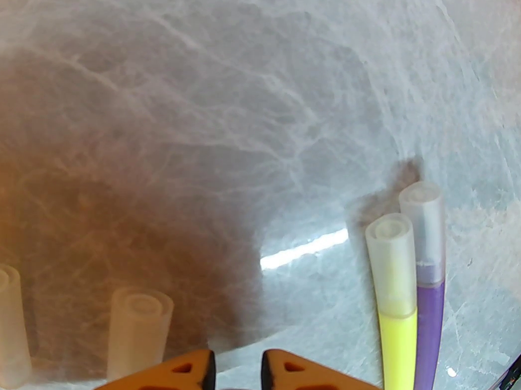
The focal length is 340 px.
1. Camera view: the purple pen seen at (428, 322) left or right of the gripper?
Right.
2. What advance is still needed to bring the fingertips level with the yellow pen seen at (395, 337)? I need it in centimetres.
0.5 centimetres.
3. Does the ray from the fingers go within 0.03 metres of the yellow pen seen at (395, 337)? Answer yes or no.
No.
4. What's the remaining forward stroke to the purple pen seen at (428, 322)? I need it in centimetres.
0.7 centimetres.
